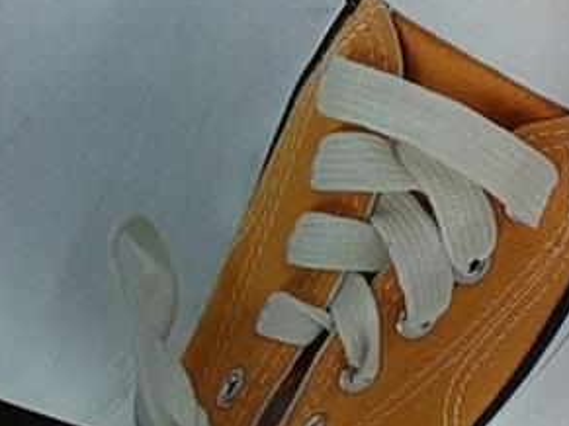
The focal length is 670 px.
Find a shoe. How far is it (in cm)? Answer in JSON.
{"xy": [456, 172], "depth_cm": 12.5}
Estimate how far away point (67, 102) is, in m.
0.239
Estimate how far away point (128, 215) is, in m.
0.224
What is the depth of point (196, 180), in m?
0.212
